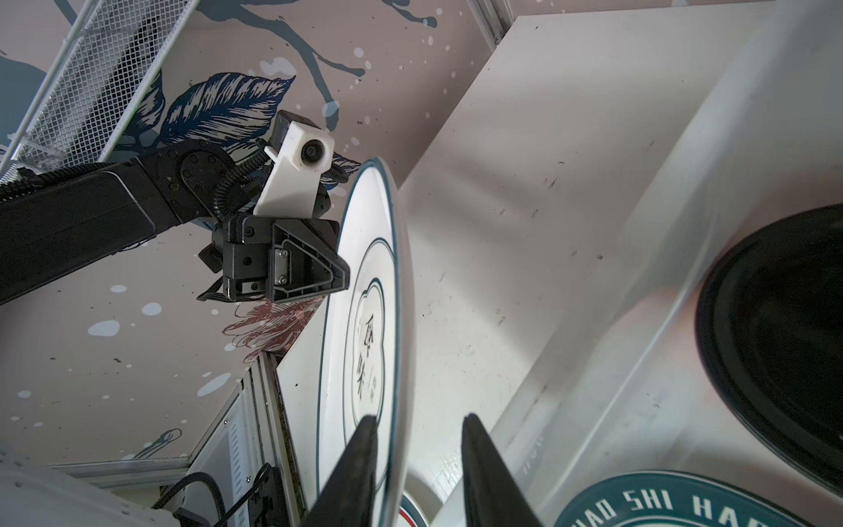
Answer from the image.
Which side of the image is free of the black plate seen at (771, 299), right or left?
=> left
Would swinging the camera left bring the black plate seen at (771, 299) closer to the middle of the image?
=> no
